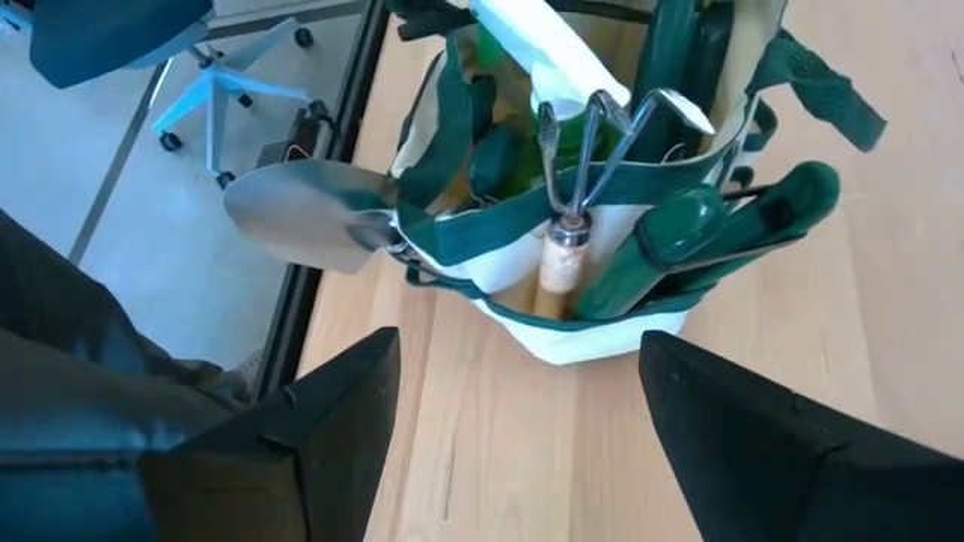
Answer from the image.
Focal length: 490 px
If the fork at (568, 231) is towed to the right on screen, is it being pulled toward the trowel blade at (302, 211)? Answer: no
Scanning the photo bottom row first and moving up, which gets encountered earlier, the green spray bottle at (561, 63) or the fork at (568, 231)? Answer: the fork
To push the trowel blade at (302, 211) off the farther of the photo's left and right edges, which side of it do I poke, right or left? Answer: left
